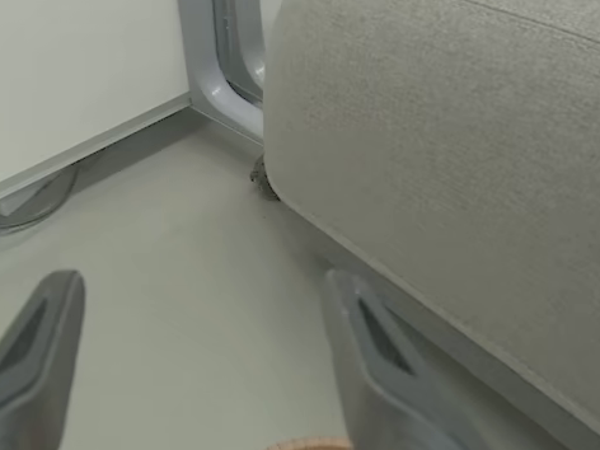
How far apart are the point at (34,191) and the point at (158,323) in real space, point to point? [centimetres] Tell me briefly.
About 27.8cm apart.
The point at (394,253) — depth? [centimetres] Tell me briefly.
That's 48.6cm.
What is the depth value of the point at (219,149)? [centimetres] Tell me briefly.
Roughly 84.6cm.
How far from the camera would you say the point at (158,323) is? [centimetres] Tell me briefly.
Its depth is about 62.9cm.
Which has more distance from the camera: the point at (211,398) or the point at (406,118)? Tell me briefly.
The point at (211,398) sits farther back.
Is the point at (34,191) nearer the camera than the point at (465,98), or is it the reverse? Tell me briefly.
The point at (465,98), it seems.
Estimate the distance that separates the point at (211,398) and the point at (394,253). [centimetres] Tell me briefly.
Close to 22.1cm.
